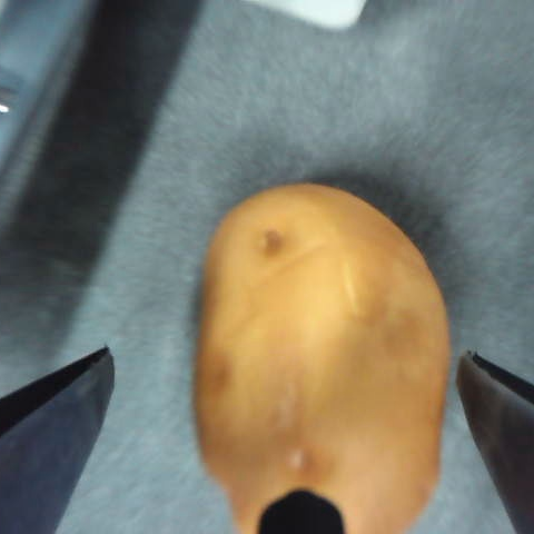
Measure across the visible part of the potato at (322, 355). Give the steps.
Actual size ≈ 6.9 cm
Opposite edges: (315, 494), (331, 188)
Size in the image = √((331 − 315)² + (494 − 188)²) = 306 px
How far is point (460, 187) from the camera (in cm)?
15.7
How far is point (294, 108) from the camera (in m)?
0.162
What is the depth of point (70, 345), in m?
0.162
